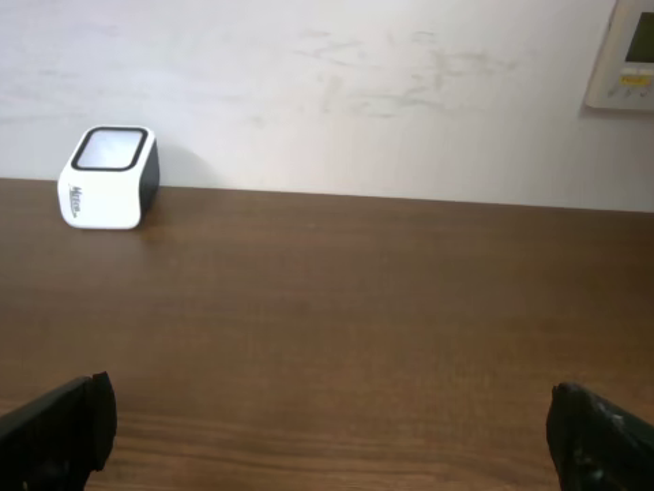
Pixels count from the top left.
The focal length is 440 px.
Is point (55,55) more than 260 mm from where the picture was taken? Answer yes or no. Yes.
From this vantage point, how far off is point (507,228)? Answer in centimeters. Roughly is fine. 56 cm.
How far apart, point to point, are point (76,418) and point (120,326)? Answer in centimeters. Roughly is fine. 31 cm.
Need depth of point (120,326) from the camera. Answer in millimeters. 366 mm.
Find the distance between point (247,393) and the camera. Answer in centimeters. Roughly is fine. 31 cm.
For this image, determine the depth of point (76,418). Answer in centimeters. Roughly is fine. 8 cm.
